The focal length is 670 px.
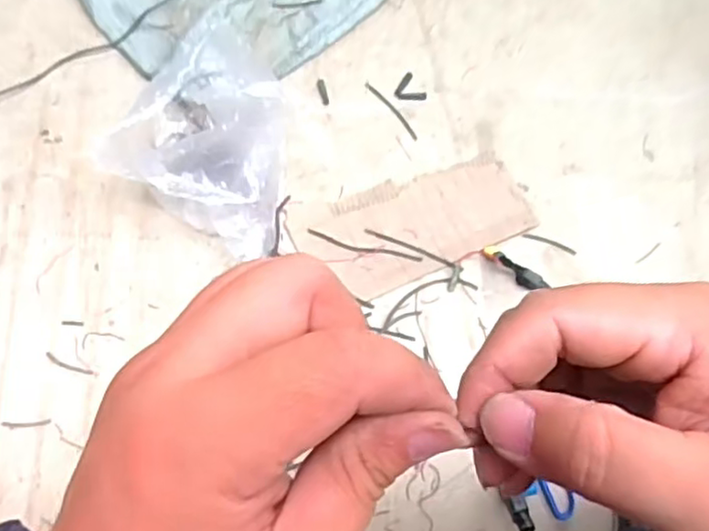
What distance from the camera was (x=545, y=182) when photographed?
0.89 meters

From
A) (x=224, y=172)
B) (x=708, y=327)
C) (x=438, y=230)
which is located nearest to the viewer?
(x=708, y=327)

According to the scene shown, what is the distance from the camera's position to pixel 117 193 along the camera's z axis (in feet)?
2.80

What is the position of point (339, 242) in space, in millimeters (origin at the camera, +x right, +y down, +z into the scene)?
(-19, -29, 839)

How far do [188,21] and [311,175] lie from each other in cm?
29.8

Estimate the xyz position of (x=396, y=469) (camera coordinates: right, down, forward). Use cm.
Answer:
(1.1, 5.2, 17.0)

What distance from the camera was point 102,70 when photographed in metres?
0.93

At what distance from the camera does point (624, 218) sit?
34.43 inches

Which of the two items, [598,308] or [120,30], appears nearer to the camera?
[598,308]

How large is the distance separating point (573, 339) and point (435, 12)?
2.994ft

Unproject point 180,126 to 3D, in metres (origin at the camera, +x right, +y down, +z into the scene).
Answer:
(-0.231, -0.185, 0.886)

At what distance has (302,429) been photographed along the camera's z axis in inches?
5.71

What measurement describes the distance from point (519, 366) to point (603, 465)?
3.4 centimetres

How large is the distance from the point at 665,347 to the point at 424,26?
0.90 metres

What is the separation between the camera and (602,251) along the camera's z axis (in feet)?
2.81

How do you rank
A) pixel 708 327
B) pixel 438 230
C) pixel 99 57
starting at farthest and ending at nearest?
pixel 99 57, pixel 438 230, pixel 708 327

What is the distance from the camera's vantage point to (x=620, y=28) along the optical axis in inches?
39.41

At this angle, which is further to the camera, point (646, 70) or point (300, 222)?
point (646, 70)

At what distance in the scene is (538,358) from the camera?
18.1 cm

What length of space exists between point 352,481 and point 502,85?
2.860 ft

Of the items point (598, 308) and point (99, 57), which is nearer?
point (598, 308)

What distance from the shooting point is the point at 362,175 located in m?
0.88

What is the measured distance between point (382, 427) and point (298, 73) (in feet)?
2.74
